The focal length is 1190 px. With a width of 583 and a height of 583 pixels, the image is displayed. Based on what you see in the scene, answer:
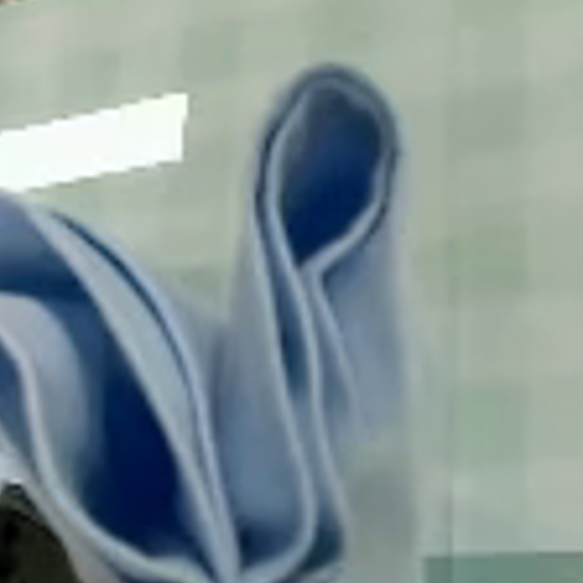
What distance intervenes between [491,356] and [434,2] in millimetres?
194

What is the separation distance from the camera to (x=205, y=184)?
622mm

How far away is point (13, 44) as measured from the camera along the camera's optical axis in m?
0.719

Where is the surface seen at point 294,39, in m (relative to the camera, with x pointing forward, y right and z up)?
(0.637, 0.001, 0.133)

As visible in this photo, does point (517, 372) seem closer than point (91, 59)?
Yes

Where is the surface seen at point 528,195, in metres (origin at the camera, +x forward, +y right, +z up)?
(0.551, 0.107, 0.043)

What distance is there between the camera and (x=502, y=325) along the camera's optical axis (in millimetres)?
531

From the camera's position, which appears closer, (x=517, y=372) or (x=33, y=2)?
(x=517, y=372)

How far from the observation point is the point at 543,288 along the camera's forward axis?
20.87 inches

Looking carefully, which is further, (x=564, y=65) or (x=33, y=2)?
(x=33, y=2)

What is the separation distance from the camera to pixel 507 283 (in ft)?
1.764

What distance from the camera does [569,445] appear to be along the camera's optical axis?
49.8 centimetres

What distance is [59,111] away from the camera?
0.682 m

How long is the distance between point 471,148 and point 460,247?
5.1 cm

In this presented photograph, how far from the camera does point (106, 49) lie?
68.6 centimetres

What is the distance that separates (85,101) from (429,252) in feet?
0.769

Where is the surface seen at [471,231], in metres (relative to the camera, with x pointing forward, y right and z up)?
(0.555, 0.082, 0.027)

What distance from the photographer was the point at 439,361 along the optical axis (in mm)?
535

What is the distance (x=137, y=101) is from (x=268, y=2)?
0.089 m

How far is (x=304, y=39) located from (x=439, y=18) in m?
0.072

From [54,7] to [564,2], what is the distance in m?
0.305
